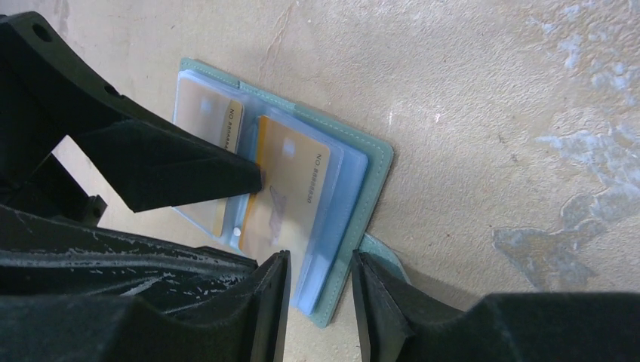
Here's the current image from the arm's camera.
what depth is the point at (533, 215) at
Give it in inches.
About 4.4 in.
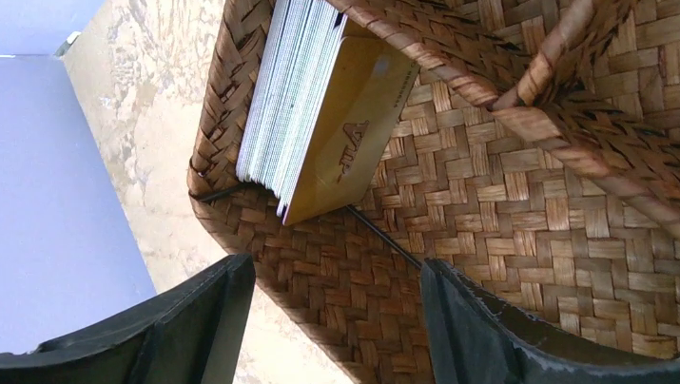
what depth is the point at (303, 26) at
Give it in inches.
About 5.5 in.
